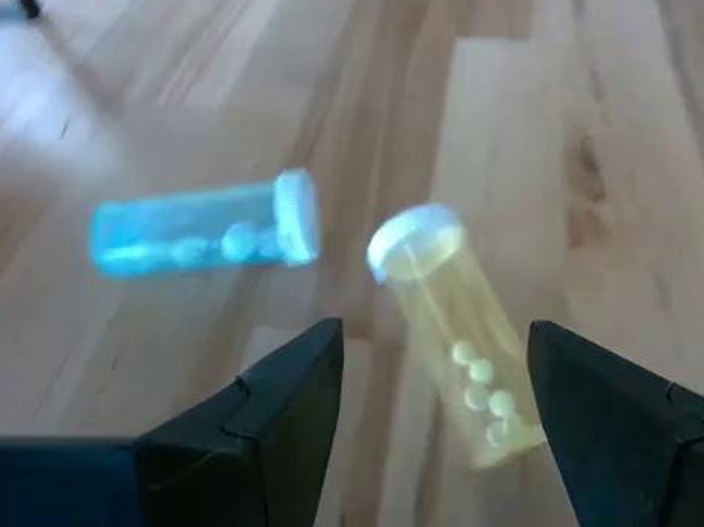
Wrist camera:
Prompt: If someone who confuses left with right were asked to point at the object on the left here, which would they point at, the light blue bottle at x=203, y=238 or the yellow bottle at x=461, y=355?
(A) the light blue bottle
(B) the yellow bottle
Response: B

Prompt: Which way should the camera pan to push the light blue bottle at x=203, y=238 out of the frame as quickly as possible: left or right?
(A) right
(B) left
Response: A

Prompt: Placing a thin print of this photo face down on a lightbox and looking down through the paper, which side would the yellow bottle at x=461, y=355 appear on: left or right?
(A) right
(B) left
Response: B

